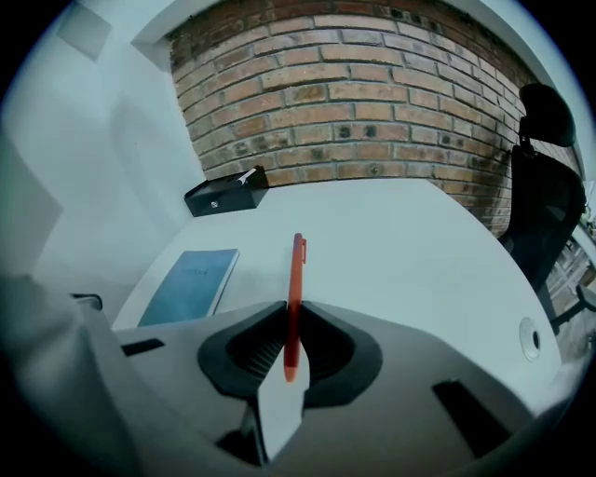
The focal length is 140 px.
In this image, the depth of pixel (270, 238) is roughly 26 centimeters.
Between pixel (272, 211) and pixel (288, 158), the nearer to the camera turns out to be pixel (272, 211).
From the look of it, pixel (287, 181) is 46 centimeters from the camera.
The estimated depth of pixel (174, 258) from the camera is 26 centimeters.
